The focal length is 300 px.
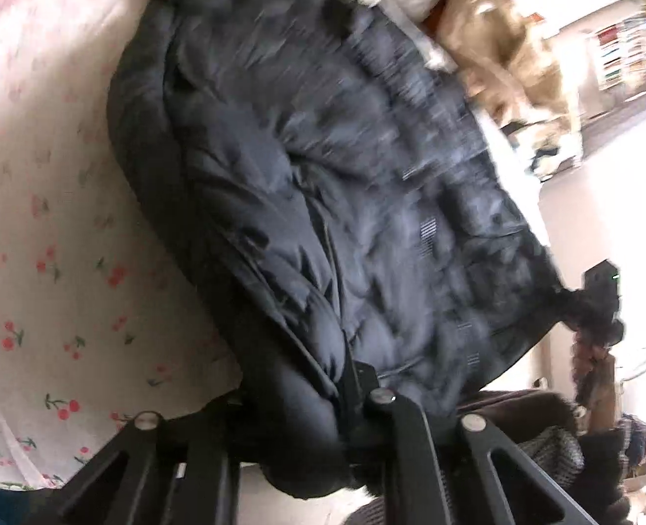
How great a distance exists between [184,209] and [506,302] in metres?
0.35

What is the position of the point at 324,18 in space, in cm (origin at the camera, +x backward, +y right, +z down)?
(-25.8, 0.5, -27.3)

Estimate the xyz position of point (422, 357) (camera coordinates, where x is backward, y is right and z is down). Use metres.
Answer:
(-0.226, 0.081, 0.076)

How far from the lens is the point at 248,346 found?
0.09 metres

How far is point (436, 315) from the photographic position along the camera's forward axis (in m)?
0.25

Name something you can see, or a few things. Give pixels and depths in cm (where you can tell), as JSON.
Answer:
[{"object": "tan garment", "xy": [514, 52], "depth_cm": 65.9}, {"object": "bookshelf", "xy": [628, 56]}]

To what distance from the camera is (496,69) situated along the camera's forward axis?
2.011 ft

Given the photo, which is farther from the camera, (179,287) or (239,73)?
(239,73)

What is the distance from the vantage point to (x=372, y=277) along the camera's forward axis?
21.3 centimetres

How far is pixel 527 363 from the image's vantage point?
1641 mm

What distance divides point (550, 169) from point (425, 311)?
3.490 ft

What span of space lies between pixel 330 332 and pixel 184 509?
0.07 m

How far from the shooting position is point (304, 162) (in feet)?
0.69

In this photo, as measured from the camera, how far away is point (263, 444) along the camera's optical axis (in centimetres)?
7.2

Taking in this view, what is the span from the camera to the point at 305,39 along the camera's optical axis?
24.5 centimetres

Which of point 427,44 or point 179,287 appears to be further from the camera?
point 427,44

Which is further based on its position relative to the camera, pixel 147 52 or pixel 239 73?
pixel 239 73

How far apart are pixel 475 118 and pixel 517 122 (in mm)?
442
